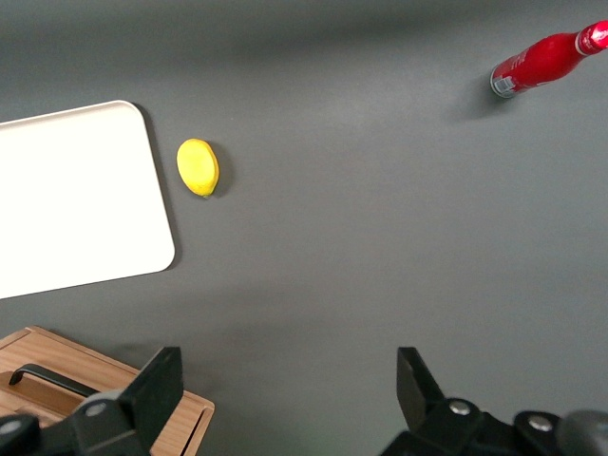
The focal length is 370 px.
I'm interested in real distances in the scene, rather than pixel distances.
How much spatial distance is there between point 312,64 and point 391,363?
1.629ft

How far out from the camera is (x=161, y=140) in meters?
0.559

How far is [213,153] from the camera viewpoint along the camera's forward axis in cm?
55.9

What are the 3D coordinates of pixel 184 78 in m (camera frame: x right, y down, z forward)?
(-0.185, -0.224, 0.544)

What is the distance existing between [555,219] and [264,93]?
1.623ft

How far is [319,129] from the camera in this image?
1.821 feet

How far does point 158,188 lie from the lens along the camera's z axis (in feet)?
1.867

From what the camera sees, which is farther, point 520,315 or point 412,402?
point 520,315

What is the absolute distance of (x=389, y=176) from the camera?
56.5 centimetres

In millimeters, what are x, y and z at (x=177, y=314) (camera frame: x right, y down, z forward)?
(-218, 144, 605)

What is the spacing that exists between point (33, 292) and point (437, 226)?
0.665 meters

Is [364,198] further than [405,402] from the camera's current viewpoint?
Yes

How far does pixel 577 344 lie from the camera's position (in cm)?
60.9

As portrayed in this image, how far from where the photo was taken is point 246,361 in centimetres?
61.8

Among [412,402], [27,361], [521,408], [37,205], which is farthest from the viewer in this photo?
[521,408]

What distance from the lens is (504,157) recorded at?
1.834 feet

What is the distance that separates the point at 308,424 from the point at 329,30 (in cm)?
64.1

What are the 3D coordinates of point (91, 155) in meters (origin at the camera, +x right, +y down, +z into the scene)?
(-0.335, -0.113, 0.561)

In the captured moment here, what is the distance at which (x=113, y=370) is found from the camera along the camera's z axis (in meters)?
0.587

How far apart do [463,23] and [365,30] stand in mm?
143

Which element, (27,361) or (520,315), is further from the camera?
(520,315)

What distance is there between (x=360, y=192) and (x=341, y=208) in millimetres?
39

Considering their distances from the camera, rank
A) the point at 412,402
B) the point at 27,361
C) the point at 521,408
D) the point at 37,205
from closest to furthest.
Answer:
the point at 412,402 < the point at 27,361 < the point at 37,205 < the point at 521,408
